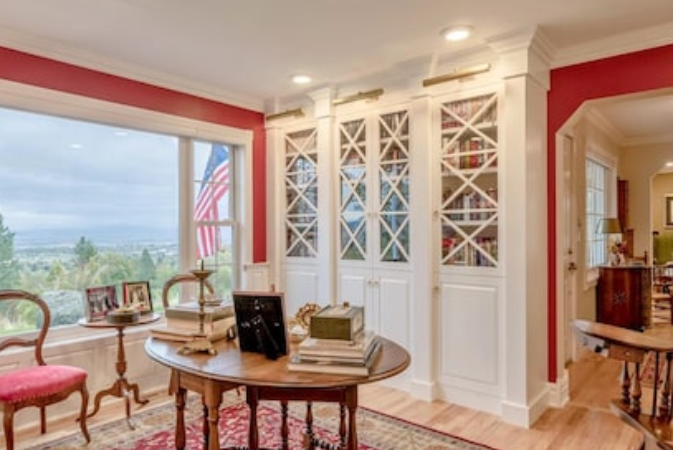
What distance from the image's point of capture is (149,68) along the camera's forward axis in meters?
3.57

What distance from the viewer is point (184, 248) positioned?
13.1 feet

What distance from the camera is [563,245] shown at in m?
3.49

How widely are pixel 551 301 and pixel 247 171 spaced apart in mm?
2820

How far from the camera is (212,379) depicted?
60.9 inches

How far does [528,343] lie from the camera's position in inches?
120

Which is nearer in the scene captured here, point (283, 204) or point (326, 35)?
point (326, 35)

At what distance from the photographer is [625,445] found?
8.95 feet

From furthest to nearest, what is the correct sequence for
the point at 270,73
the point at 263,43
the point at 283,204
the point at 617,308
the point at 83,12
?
the point at 617,308, the point at 283,204, the point at 270,73, the point at 263,43, the point at 83,12

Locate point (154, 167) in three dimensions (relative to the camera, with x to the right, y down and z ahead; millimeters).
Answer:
(-1515, -470, 3842)

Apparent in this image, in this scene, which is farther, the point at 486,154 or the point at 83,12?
the point at 486,154

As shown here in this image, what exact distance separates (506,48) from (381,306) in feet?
6.76

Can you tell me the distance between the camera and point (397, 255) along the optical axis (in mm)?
3709

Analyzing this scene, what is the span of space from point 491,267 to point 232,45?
2.33 m

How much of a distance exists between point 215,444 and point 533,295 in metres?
2.31

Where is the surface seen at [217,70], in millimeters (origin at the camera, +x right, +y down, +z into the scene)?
(-927, -1196, 3628)

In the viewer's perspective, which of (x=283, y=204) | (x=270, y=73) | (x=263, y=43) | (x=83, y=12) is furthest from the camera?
(x=283, y=204)

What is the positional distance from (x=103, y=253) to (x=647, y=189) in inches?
284

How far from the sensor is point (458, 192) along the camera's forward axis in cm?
341

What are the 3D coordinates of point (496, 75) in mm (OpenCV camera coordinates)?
(1073, -998, 3175)

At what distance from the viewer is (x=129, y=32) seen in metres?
2.93

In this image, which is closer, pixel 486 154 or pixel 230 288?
pixel 486 154

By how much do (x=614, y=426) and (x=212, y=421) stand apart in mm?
2709
